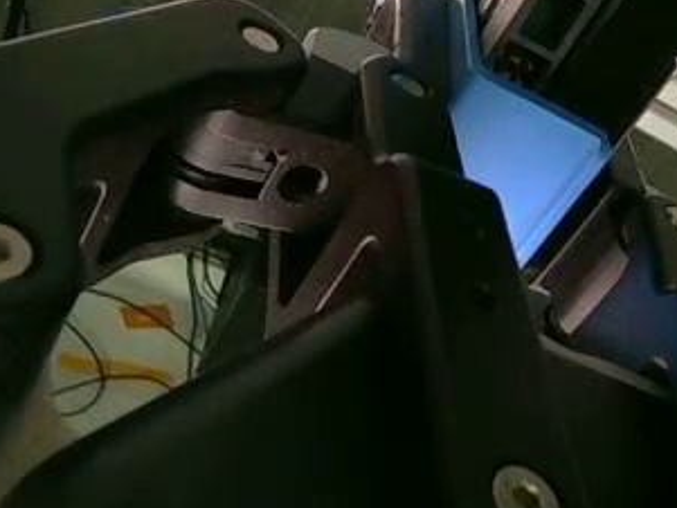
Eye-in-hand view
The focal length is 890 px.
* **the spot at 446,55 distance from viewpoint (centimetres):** 13.4
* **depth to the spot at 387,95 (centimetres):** 11.3
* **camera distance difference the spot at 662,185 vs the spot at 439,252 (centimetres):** 137.4
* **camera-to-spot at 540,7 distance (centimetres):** 12.5
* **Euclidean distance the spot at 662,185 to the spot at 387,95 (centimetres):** 145.5
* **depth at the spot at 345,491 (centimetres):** 7.0
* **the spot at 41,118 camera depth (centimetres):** 8.4
